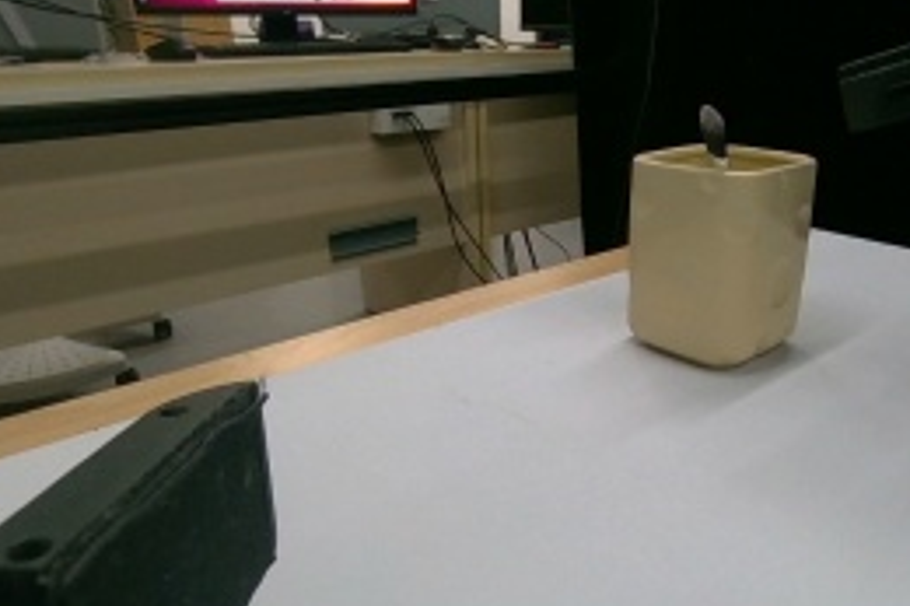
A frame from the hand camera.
To grasp the cup, what opening width is needed? (in centimeters)

9 cm

